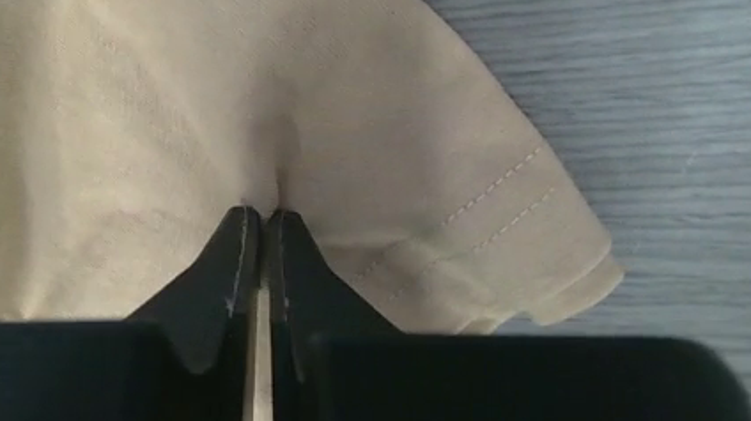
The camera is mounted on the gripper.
Q1. Fingertips to the cloth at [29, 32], what's the distance? Answer in m. Round it.
A1. about 0.06 m

